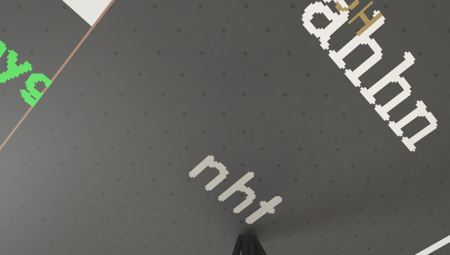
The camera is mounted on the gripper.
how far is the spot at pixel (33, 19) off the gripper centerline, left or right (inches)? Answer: 2.2 in to the left
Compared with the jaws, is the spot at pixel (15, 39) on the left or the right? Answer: left
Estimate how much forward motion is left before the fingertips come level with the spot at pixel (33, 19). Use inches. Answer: 0.2 in
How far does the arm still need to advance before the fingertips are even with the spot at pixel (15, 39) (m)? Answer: 0.005 m
